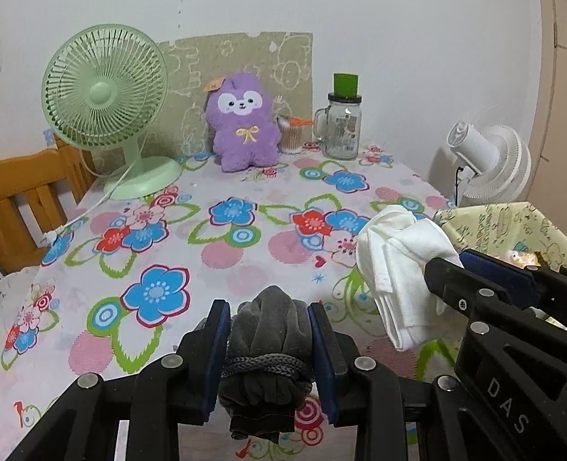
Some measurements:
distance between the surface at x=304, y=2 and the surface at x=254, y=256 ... 0.584 meters
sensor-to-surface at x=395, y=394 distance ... 0.062 meters
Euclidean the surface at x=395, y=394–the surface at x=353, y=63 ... 0.732 meters
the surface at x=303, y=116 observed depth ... 0.665 meters
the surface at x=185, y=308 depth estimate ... 0.277 meters
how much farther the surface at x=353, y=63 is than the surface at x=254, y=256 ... 0.265 meters
